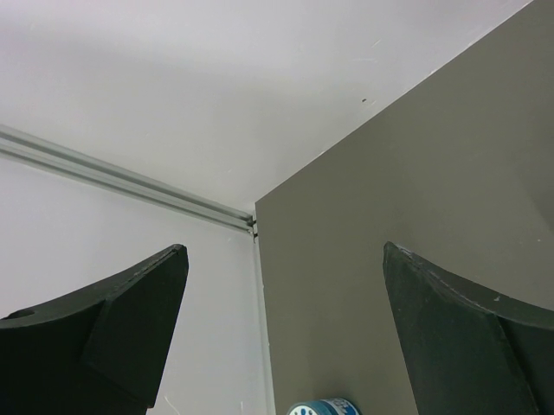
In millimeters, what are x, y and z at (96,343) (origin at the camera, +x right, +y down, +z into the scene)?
(-44, 32, 79)

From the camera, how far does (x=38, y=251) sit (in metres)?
0.436

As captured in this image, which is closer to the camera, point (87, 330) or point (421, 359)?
point (87, 330)

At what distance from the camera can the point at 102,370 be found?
82 mm

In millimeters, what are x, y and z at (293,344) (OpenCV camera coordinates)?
(17, 203, 500)

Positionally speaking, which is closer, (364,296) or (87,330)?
(87,330)

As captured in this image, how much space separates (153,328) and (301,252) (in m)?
0.438

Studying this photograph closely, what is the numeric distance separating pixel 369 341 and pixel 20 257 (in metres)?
0.447

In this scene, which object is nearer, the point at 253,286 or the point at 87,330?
the point at 87,330

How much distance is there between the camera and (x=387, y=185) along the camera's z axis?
45.8 centimetres

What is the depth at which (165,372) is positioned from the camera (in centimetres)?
47.7

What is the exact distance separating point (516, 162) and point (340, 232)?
0.758 ft

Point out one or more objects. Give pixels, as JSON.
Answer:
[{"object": "tape roll", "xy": [325, 405]}]

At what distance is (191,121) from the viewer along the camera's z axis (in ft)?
1.590

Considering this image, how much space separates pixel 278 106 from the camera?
48.1 centimetres

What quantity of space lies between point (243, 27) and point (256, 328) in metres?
0.478

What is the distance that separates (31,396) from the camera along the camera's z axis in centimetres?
6.3

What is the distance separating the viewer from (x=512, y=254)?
32.7cm
